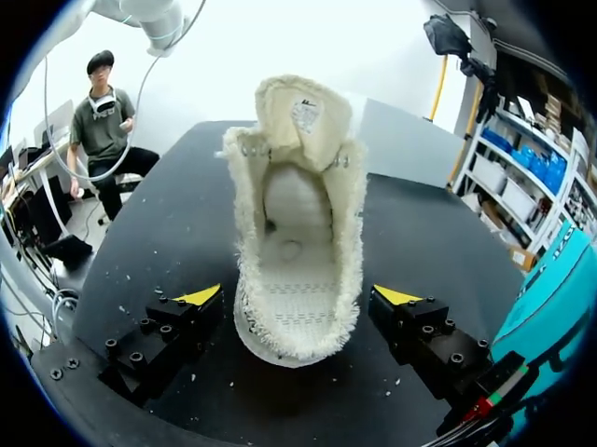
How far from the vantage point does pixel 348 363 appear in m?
0.105

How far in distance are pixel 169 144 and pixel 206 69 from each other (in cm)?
71.8

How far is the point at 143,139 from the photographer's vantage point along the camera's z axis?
1.228 metres

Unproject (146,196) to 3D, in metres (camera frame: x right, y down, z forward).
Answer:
(-0.206, -0.034, 0.208)

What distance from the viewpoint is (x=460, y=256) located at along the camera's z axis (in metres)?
0.206

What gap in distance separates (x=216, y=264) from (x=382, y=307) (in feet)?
0.425

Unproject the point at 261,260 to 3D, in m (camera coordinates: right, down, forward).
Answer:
(-0.030, 0.031, 0.153)

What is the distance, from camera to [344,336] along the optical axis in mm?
81

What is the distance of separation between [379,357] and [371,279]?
0.073 metres

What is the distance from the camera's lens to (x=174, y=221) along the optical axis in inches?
7.18

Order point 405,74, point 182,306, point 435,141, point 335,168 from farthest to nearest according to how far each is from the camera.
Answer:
point 405,74, point 435,141, point 335,168, point 182,306

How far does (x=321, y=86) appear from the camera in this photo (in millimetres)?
133

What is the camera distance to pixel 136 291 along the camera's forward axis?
112mm

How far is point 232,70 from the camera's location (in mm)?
1083

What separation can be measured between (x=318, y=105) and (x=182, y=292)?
186 millimetres

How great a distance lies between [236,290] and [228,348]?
4.6 centimetres

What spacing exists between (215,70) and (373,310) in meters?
1.646

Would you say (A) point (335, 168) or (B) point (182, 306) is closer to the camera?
(B) point (182, 306)

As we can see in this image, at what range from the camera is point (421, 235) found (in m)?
0.231

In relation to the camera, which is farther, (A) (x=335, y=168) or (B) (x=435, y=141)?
(B) (x=435, y=141)

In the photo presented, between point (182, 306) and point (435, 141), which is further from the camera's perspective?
point (435, 141)

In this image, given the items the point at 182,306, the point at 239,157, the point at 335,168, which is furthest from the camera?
the point at 335,168

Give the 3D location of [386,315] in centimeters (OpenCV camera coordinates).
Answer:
(4.2, 4.6, 8.1)
